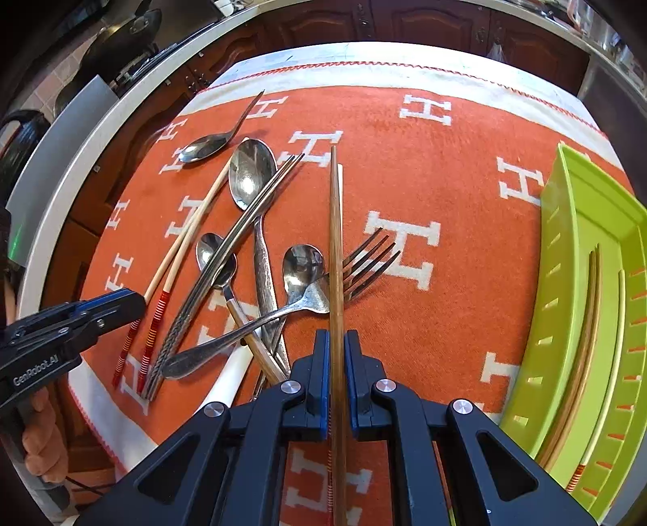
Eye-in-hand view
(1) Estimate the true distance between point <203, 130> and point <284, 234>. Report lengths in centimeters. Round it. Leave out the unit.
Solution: 22
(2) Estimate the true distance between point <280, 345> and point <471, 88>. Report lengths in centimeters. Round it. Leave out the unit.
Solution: 31
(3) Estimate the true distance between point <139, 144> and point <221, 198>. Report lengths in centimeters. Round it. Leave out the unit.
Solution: 36
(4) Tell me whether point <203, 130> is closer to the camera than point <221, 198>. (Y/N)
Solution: N
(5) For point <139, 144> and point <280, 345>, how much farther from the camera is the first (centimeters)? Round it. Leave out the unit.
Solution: 18
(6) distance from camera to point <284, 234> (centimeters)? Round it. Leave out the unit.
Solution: 16
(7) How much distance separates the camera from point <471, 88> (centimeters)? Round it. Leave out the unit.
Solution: 19
